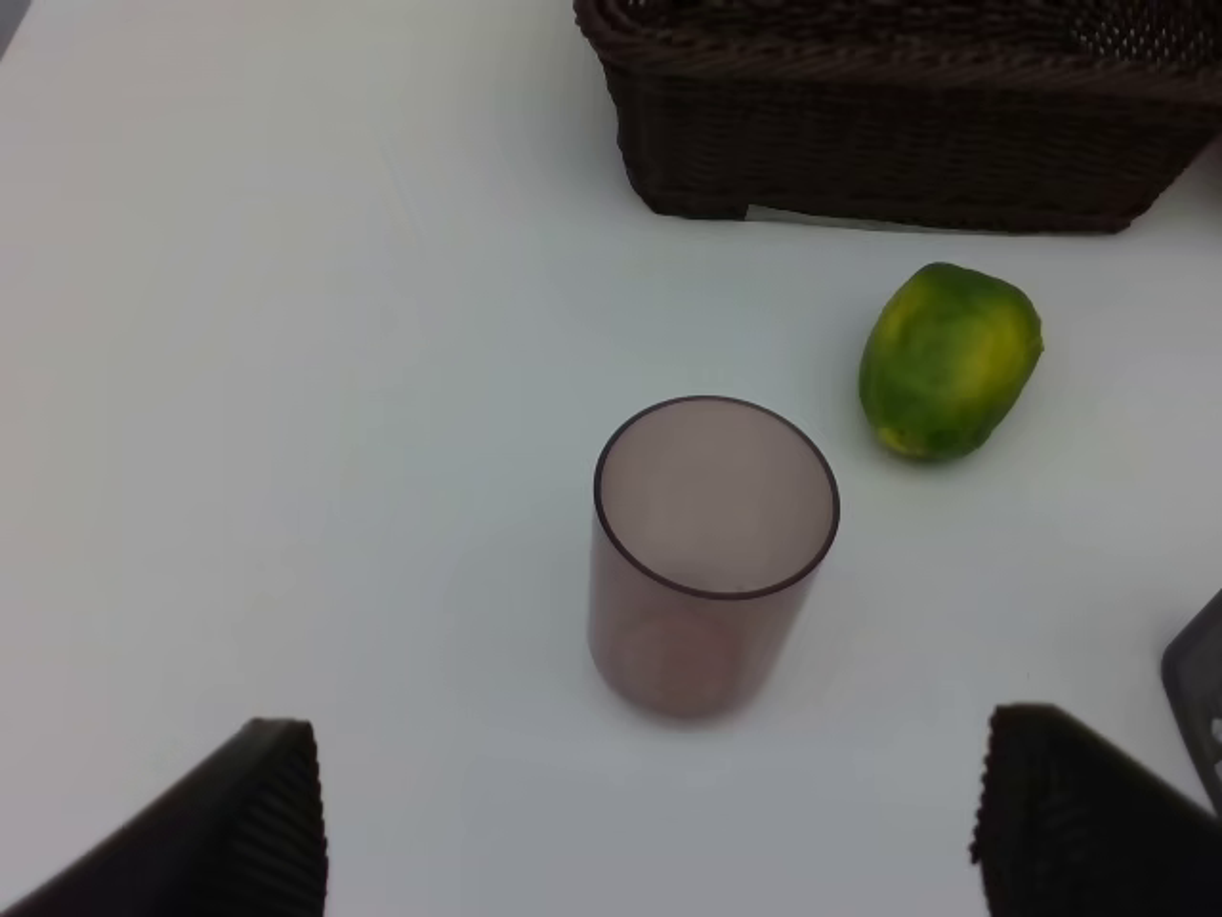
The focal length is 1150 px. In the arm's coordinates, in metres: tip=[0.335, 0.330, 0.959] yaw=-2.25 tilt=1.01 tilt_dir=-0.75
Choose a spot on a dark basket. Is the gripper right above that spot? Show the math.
Dark basket: at (898, 117)
Going straight down, the gripper lands: below the picture
Offset right in the picture ~ 0.133 m
Offset up in the picture ~ 0.343 m
Picture right, in the arm's axes = (cos(yaw), sin(yaw)) = (cos(-2.25), sin(-2.25)) = (-0.628, -0.778)
Picture up, in the arm's axes = (-sin(yaw), cos(yaw)) = (0.778, -0.628)
Move = offset right * picture right + offset up * picture up = 0.133 * (-0.628, -0.778) + 0.343 * (0.778, -0.628) = (0.183, -0.319) m
Target = tip + move = (0.335, 0.330) + (0.183, -0.319) = (0.518, 0.011) m
Distance to move = sqrt(0.183**2 + (-0.319)**2) = 0.368 m
Lined up (within 0.02 m)? 0.368 >= 0.02, so no
